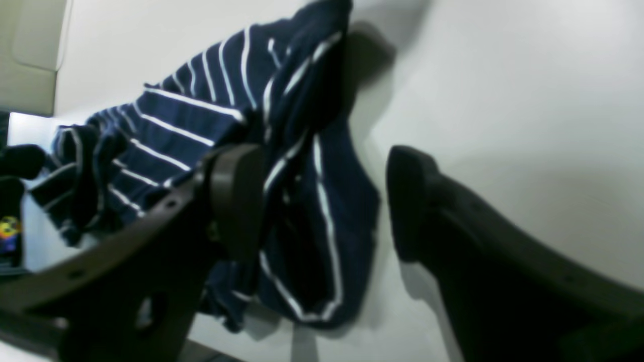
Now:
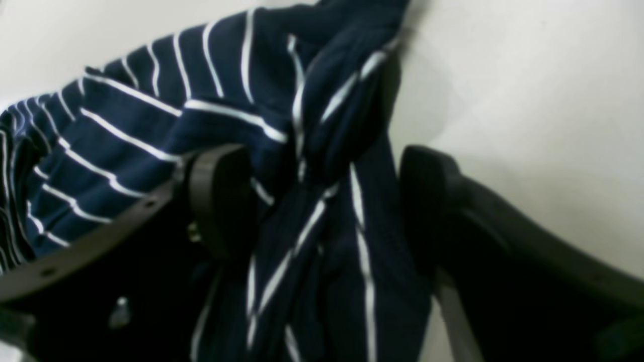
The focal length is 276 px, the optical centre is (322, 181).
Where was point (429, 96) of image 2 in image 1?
[453, 36]
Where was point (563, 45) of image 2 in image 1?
out of view
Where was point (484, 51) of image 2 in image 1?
out of view
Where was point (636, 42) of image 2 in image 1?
out of view
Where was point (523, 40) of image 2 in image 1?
out of view
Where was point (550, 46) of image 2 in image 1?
out of view
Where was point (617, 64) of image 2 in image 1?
out of view
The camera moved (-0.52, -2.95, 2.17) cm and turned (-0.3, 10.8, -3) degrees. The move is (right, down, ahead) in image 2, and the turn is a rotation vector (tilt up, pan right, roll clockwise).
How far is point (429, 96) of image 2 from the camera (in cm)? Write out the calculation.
Match in image 1: (453, 36)
Lens distortion: small
With the camera's turn undone = (453, 36) rotated by (0.3, -10.8, 3) degrees = (401, 50)
Shift in y = 50 - 96 = -46 px
Pixels from centre = 50 - 181 = -131 px
Depth = (focal length * move down - pixels from centre * move ahead) / shift = (276 * (-2.95) - (-131) * 2.17) / (-46) = (-814.2 - (-284.27)) / (-46) = -529.93 / (-46) = 11.5 cm
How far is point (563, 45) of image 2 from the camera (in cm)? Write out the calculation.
Match in image 1: out of view, so can't triangulate
Depth ~ 9.8 cm
